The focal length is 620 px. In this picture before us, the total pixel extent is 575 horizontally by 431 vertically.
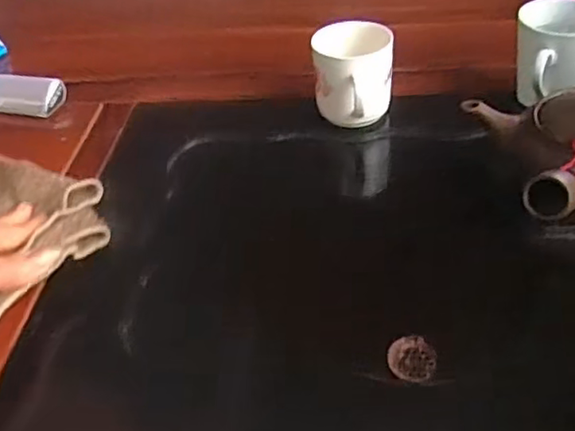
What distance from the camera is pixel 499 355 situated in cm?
53.1

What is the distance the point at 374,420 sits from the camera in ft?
1.909

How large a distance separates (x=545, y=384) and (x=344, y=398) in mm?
184

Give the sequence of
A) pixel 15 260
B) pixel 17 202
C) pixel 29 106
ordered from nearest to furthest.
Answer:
pixel 15 260
pixel 17 202
pixel 29 106

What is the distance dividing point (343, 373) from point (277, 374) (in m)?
0.067

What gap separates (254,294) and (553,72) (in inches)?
13.42

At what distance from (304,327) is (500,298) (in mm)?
188

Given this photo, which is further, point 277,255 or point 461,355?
point 277,255

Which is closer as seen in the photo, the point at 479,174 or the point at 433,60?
the point at 479,174

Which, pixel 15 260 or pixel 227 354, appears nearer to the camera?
pixel 15 260

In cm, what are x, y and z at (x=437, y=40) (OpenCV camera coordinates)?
(16.4, -19.3, 68.3)

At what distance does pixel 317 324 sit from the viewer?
61.2 cm

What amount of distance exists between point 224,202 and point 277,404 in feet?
0.679

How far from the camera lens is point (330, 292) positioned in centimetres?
60.9

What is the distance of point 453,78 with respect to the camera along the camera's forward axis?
0.646m

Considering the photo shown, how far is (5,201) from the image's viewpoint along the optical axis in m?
0.512

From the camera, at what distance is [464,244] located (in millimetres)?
571

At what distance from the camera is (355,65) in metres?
0.524

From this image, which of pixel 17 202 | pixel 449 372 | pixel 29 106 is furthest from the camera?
pixel 29 106

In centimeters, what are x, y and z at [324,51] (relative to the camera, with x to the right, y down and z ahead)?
(3.2, -14.1, 53.8)

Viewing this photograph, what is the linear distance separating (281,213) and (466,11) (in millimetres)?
344

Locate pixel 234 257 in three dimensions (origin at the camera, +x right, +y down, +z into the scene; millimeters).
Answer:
(-54, 43, 632)

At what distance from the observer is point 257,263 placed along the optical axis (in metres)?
0.628
